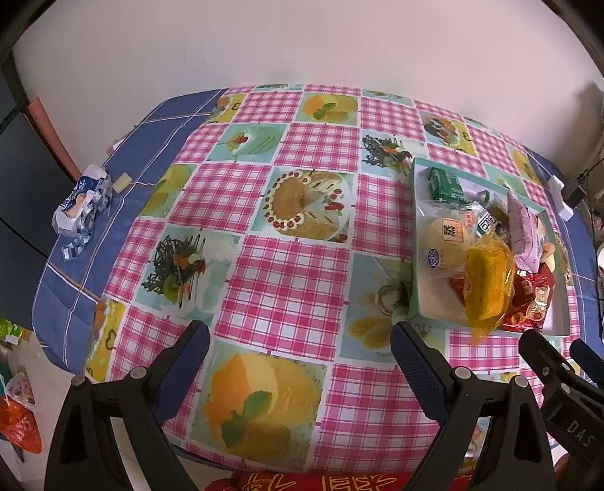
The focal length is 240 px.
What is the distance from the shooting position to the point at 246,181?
1.066 feet

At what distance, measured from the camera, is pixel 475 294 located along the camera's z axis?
0.174 meters

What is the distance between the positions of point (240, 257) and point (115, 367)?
0.214m

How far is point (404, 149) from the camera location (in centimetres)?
35.1

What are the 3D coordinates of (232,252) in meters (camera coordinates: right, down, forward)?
(-0.081, 0.008, 0.268)

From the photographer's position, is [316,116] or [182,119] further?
[182,119]

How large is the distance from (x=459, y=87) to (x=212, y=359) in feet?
2.232

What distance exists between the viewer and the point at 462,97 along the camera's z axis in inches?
15.10

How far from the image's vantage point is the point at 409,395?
17.8cm

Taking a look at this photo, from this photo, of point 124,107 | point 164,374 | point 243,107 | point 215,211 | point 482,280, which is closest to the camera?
point 164,374

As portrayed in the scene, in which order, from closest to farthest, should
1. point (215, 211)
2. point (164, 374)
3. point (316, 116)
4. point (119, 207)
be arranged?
1. point (164, 374)
2. point (215, 211)
3. point (119, 207)
4. point (316, 116)

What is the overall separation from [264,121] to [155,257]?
1.017 feet

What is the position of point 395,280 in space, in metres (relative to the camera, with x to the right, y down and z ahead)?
(0.102, 0.037, 0.243)

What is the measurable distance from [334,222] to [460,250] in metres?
0.147

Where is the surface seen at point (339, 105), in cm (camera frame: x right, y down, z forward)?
(7.5, -28.2, 41.5)

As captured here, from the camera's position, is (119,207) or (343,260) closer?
(343,260)

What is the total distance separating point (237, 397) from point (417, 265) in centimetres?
21.7

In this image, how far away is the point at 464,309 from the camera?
0.710ft

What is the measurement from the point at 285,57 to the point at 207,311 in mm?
546

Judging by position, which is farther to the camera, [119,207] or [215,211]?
[119,207]

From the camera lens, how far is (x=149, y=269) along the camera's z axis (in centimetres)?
25.9

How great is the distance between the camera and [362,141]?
1.176 feet

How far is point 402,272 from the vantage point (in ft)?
0.812
